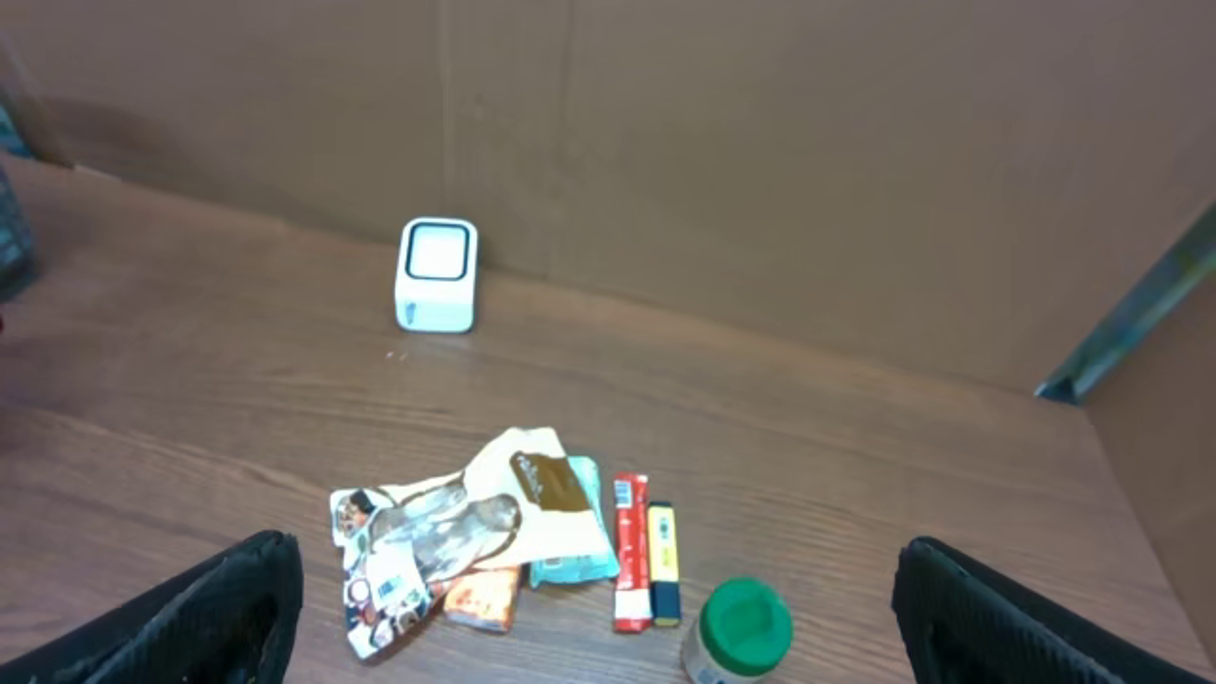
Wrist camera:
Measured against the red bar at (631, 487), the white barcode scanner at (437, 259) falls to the left in the image.
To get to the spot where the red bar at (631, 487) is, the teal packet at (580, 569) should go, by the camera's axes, 49 mm to the right, 53 mm up and 79 mm forward.
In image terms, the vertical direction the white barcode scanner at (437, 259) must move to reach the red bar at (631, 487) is down.
